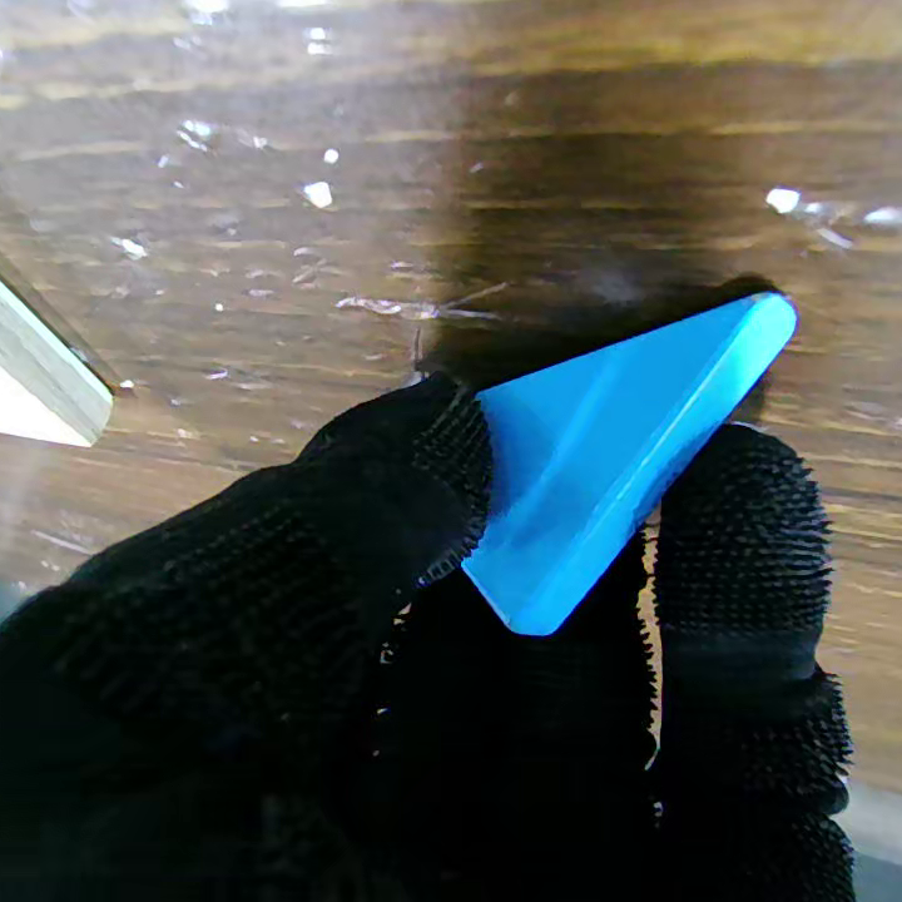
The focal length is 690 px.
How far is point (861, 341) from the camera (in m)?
0.071
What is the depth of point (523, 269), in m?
0.074
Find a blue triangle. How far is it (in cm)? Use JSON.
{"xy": [605, 421], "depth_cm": 8.8}
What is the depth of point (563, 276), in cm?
7.4
